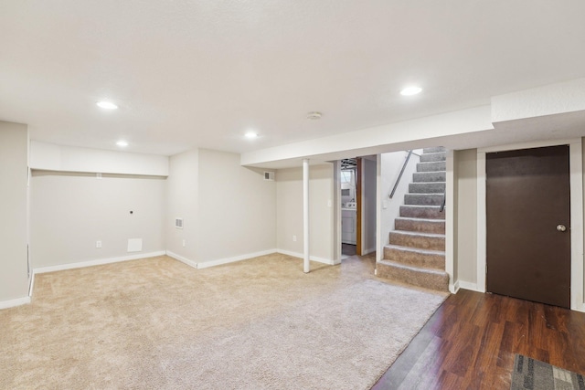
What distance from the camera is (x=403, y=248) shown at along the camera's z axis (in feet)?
14.7

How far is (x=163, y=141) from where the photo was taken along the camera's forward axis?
4.45 metres

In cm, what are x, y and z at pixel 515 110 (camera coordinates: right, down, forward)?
(197, -74, 235)

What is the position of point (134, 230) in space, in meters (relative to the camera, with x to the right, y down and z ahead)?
(-3.45, 0.78, 5.79)

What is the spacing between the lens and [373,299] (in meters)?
3.53

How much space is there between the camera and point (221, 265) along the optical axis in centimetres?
525

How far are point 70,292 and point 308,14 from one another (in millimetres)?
4692

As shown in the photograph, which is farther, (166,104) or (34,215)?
(34,215)

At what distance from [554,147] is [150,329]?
5162mm

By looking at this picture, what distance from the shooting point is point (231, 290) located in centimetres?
385

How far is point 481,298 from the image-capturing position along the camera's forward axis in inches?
141

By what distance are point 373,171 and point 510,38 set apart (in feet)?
16.6

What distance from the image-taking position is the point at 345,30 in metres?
1.51

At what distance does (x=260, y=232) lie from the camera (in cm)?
609

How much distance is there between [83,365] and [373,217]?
18.9 feet

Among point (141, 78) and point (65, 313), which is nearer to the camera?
point (141, 78)

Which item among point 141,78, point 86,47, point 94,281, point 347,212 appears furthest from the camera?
point 347,212

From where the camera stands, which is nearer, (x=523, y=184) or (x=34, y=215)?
(x=523, y=184)

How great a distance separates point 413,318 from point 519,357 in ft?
3.03

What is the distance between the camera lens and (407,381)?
1.99m

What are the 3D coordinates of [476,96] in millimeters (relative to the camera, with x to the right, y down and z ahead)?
(1701, -912, 2445)

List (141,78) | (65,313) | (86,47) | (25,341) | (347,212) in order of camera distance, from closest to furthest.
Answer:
(86,47) → (141,78) → (25,341) → (65,313) → (347,212)

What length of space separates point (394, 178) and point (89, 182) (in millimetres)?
6000
